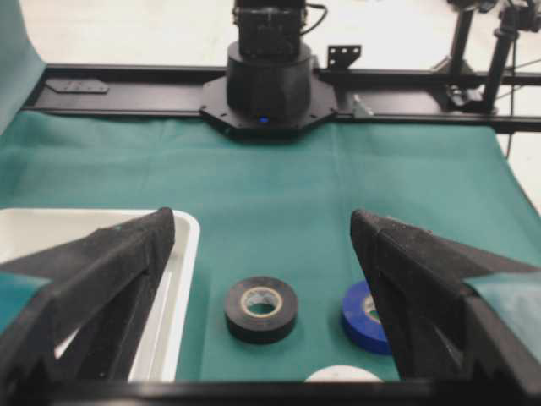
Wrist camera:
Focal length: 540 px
Input: I need to know: is the point at x=111, y=249 over 20 cm from the camera? (yes/no)
Output: No.
Input: depth from camera for the point at x=79, y=357
Output: 12.6 cm or so.
Input: Does the point at x=152, y=315 or the point at x=450, y=293 sit farther from the camera?
Output: The point at x=152, y=315 is the more distant one.
Input: Would you say the point at x=444, y=368 is behind the point at x=245, y=213, depth-wise, from the camera's view? (yes/no)
Output: No.
Input: How far into the scene is the point at x=81, y=371, counting from the camera?
Output: Close to 12.3 cm.
Input: Could you tell me how far apart the point at x=450, y=293 and the point at x=152, y=315 really are?
Output: That's roughly 42.8 cm.
Input: Now find how far the point at x=444, y=368 is from the point at x=81, y=371.
Output: Best guess: 8.4 cm.
